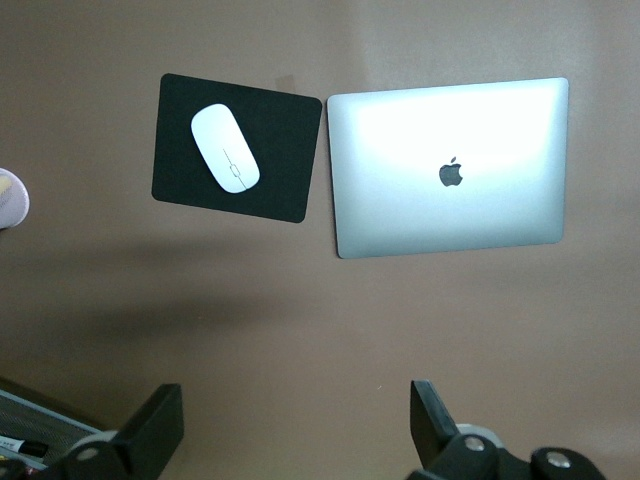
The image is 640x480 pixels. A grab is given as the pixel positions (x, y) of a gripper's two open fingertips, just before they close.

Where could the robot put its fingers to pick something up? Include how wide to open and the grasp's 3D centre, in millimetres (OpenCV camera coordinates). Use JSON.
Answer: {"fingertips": [[201, 162], [253, 136]], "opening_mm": 76, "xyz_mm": [-122, -121, 495]}

